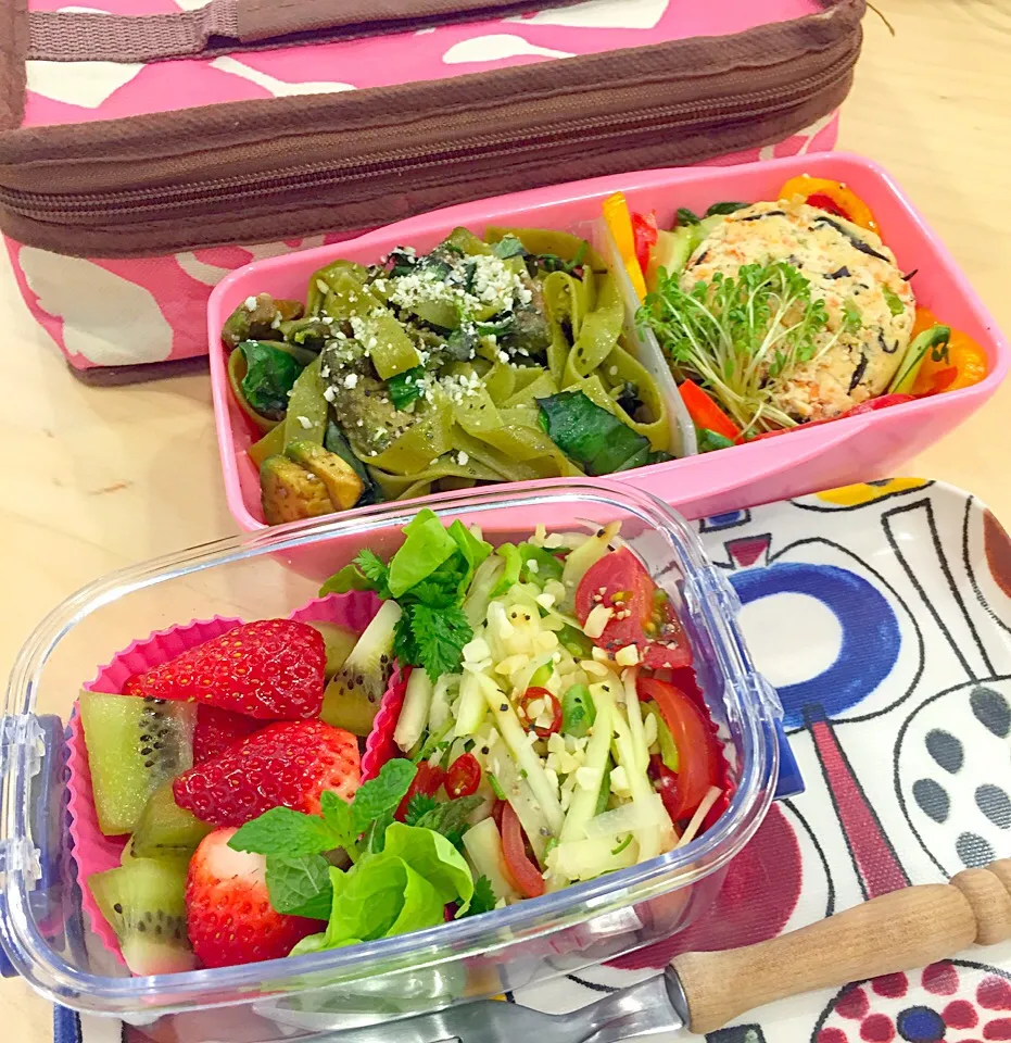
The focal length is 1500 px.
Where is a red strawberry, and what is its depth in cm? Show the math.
Pixel: (248, 671)
Edge pixels: (124, 687), (326, 663)
Apparent size = sqrt((326 - 124)^2 + (687 - 663)^2) = 203 px
Real size: about 4.0 cm
Depth = focal length * real size / apparent size = 1500 * 4.0 / 203 = 29.6 cm
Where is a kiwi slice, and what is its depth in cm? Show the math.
Pixel: (133, 752)
Edge pixels: (106, 836), (150, 699)
Apparent size = sqrt((150 - 106)^2 + (836 - 699)^2) = 144 px
Real size: about 2.8 cm
Depth = focal length * real size / apparent size = 1500 * 2.8 / 144 = 29.2 cm
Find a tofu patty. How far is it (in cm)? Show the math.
Pixel: (833, 283)
Edge pixels: (750, 206), (887, 385)
Apparent size = sqrt((887 - 750)^2 + (385 - 206)^2) = 225 px
Real size: about 5.6 cm
Depth = focal length * real size / apparent size = 1500 * 5.6 / 225 = 37.3 cm
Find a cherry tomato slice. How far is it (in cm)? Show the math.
Pixel: (687, 748)
Edge pixels: (670, 685), (697, 806)
Apparent size = sqrt((697 - 670)^2 + (806 - 685)^2) = 124 px
Real size: about 2.4 cm
Depth = focal length * real size / apparent size = 1500 * 2.4 / 124 = 29.0 cm
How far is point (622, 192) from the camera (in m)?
0.389
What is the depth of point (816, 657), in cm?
33.6
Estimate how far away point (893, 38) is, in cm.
51.2
